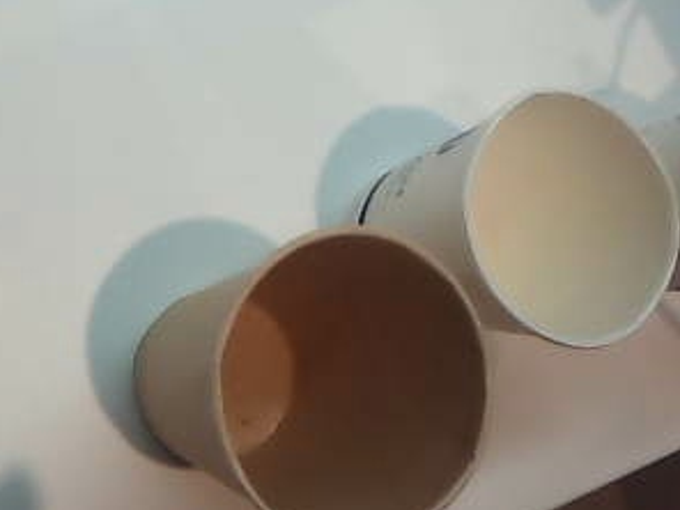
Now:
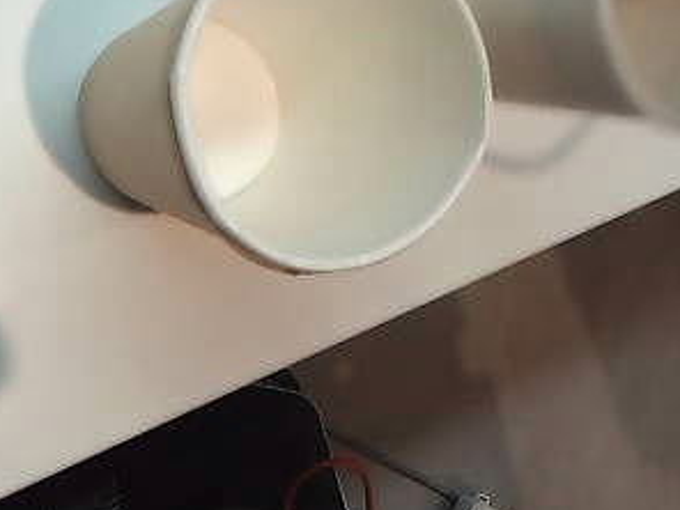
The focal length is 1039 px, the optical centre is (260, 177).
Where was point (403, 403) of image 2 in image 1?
out of view
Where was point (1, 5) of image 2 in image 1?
[68, 274]
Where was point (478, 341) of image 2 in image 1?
out of view
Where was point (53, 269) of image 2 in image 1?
out of view
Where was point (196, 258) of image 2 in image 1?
[239, 509]
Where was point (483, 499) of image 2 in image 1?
out of view
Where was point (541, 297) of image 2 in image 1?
out of view
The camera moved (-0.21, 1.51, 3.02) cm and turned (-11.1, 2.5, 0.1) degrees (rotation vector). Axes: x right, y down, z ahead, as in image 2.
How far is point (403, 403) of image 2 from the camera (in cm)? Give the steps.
Same point in image 1: out of view, so can't triangulate
Depth ≈ 137.2 cm
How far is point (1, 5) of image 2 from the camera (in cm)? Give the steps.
Same point in image 1: (68, 274)
Lens distortion: small
Without the rotation = (68, 274) rotated by (11.1, -2.5, -0.1) degrees = (20, 72)
Disparity in y = 72 - 5 = 67 px
Pixels from centre = 72 - 177 = -105 px
Depth = (focal length × move down - pixels from centre × move ahead) / disparity = (1039 × 1.51 - (-105) × 3.02) / 67 = (1568.89 - (-317.1)) / 67 = 1885.99 / 67 = 28.1 cm
